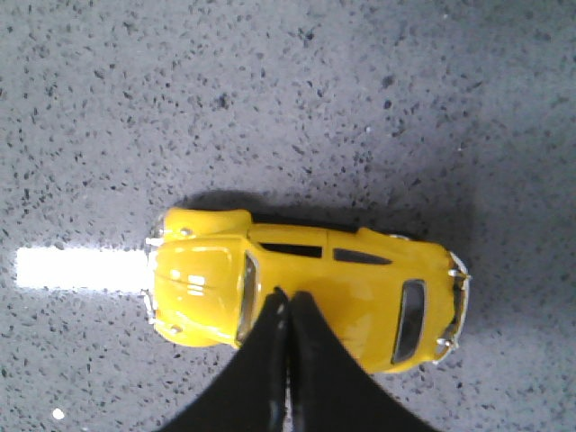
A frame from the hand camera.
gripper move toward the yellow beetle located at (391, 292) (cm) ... right: 2.9, up: 0.0 and forward: 1.6
